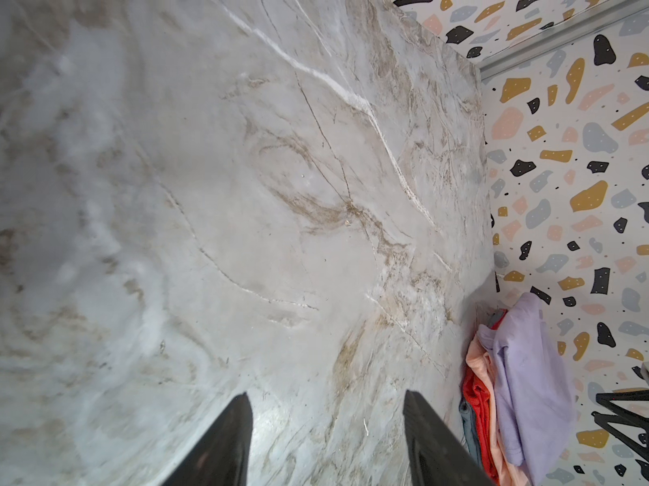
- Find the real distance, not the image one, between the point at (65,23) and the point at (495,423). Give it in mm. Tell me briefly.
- About 588 mm.
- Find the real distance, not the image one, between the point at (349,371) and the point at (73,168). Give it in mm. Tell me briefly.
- ~220 mm
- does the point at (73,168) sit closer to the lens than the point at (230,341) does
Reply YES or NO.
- YES
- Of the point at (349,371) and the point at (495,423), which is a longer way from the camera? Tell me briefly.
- I'd go with the point at (495,423).
